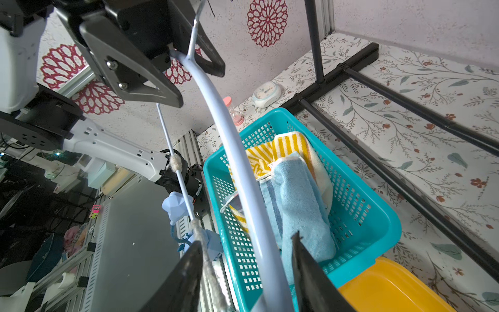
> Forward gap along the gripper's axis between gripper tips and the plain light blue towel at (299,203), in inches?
Still 4.8in.
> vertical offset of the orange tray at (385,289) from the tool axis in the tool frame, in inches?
It's 8.6in down.
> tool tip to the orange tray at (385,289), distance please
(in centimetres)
Around 32.5cm to the orange tray at (385,289).
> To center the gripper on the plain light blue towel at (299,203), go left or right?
Right.
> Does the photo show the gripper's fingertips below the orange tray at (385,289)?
No.
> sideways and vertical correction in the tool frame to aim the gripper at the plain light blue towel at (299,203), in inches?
Move the gripper 2.7in right and 2.9in down.
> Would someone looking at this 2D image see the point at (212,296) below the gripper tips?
Yes.
